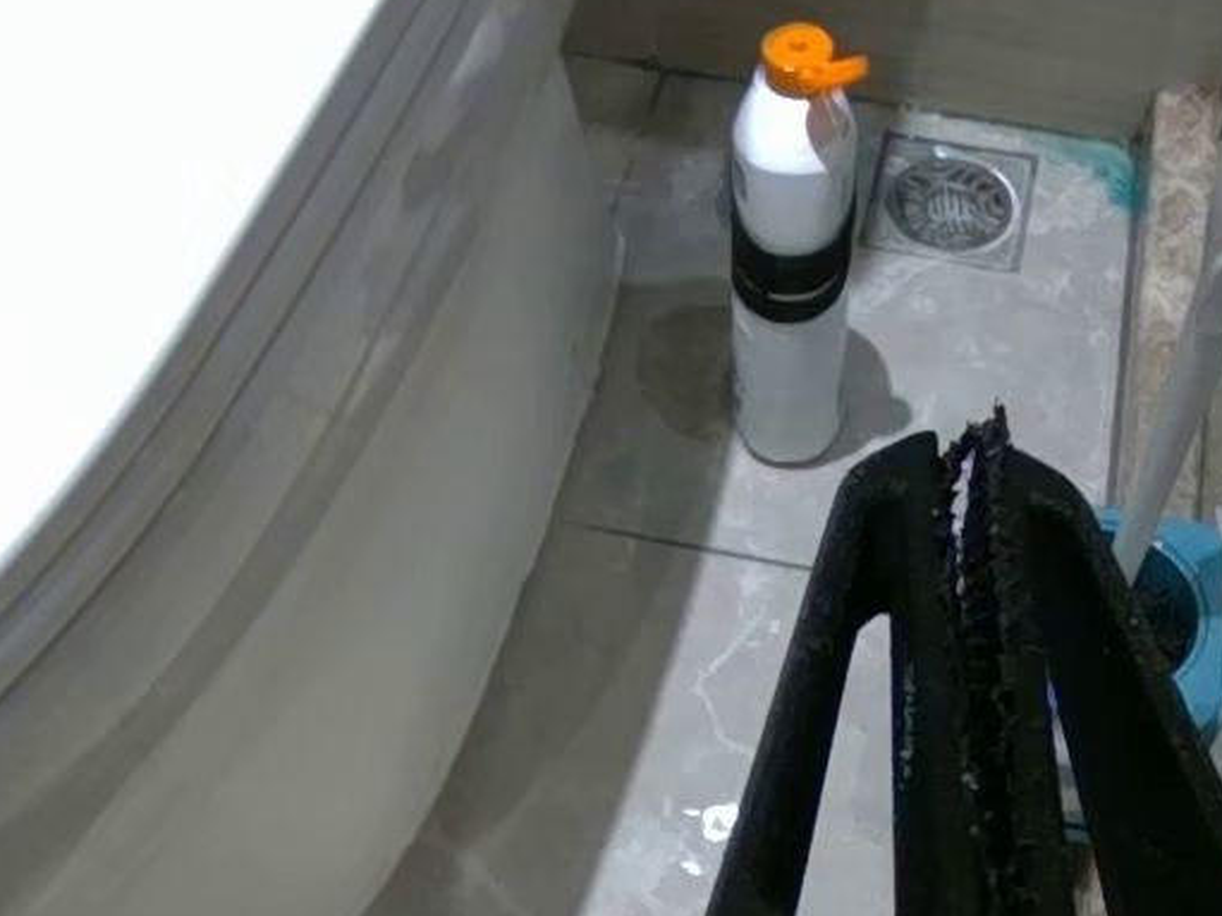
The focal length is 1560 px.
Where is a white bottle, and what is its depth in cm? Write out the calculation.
Position in the image: (799, 123)
Opposite edges: (733, 238), (850, 247)
Span in pixels = sqrt((850 - 733)^2 + (247 - 238)^2) = 117 px
True span ≈ 5.8 cm
Depth = focal length * true span / span in pixels = 1560 * 5.8 / 117 = 77.3 cm
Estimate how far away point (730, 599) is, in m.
0.867
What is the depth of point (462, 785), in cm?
80.4
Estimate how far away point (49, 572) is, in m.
0.337
